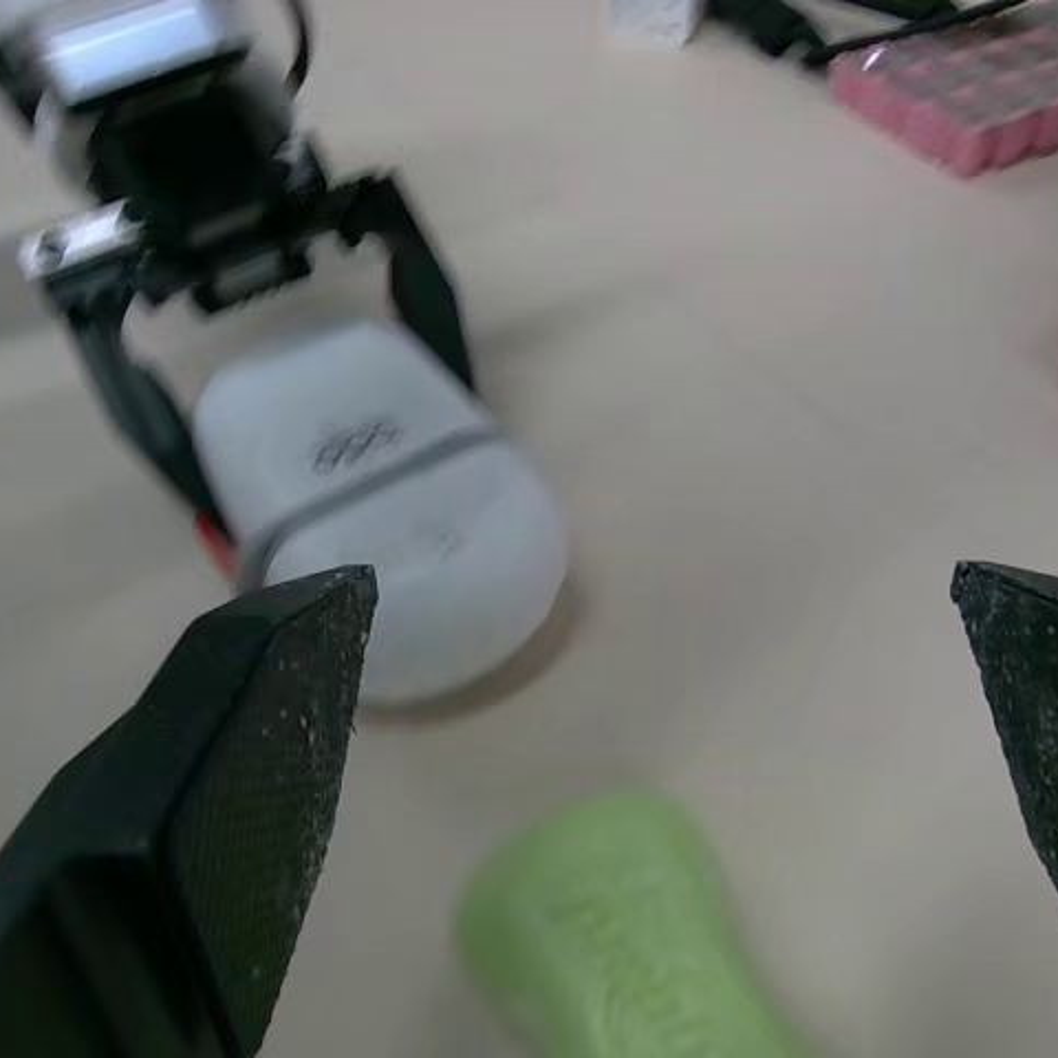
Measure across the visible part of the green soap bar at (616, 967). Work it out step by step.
Real size ≈ 4.0 cm
Edges: (510, 1020), (726, 913)
Apparent size = √((726 - 510)² + (1020 - 913)²) = 241 px
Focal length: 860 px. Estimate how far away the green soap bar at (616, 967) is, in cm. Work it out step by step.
Distance = focal length · real size / apparent size = 860 · 4.0 / 241 = 14.3 cm
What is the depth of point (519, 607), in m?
0.188
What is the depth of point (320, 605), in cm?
8.5
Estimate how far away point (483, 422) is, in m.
0.209
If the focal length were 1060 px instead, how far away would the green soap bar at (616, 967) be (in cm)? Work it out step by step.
Distance = focal length · real size / apparent size = 1060 · 4.0 / 241 = 17.6 cm
